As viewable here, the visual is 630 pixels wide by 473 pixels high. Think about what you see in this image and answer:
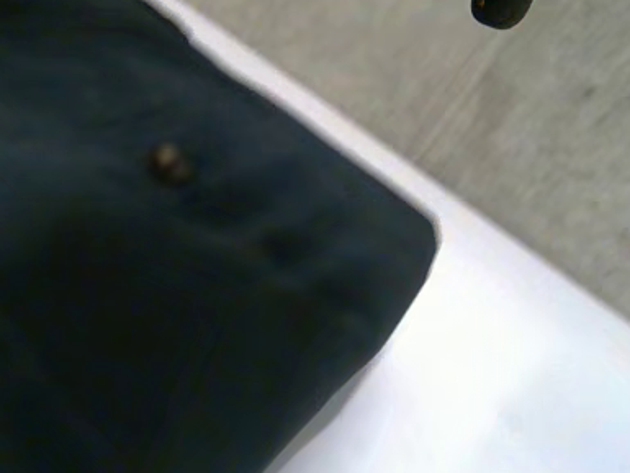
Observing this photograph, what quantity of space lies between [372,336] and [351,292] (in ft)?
0.057

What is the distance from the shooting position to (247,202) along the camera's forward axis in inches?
8.52

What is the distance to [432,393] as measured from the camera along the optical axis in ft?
1.006

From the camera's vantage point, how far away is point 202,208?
0.667 feet

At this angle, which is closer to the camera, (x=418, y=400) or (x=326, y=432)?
(x=326, y=432)

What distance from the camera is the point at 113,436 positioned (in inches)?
5.73

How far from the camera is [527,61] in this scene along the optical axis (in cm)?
63.6

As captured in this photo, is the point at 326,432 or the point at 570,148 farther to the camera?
the point at 570,148

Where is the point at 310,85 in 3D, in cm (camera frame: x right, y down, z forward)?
(-0.6, -17.5, 74.2)

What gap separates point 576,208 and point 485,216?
8.3 cm

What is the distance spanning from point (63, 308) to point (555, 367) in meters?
0.340

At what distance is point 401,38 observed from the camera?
0.686 m

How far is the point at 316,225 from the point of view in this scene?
0.225m

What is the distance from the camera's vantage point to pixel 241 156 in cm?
23.2

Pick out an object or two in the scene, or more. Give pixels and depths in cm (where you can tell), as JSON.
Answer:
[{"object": "small round button", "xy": [169, 162]}, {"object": "white counter", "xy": [547, 437], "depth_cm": 33.4}, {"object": "garment", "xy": [121, 323], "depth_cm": 15.8}]

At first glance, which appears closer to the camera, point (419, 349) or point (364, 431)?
point (364, 431)

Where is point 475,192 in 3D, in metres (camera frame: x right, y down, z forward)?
(0.160, -0.046, 0.677)

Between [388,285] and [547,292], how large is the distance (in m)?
0.374
